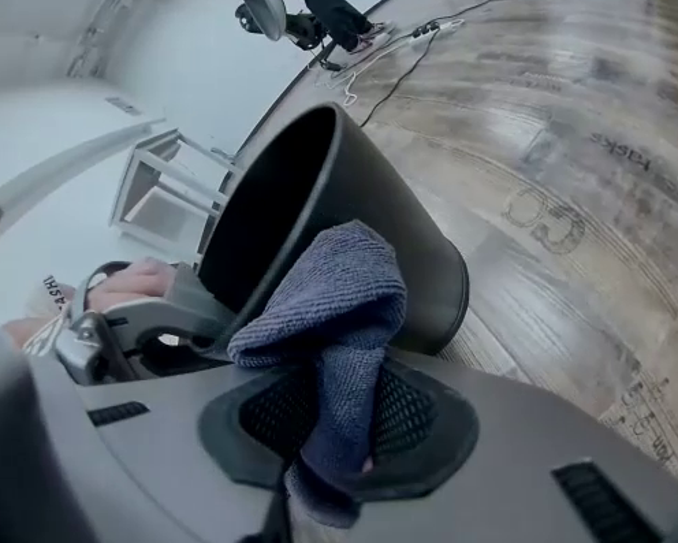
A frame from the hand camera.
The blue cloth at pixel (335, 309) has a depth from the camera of 73 mm.
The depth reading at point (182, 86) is 1870 mm.
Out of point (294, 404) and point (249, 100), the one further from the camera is point (249, 100).
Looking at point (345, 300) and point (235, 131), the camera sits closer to point (345, 300).
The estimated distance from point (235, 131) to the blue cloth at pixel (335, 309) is 3852 mm.
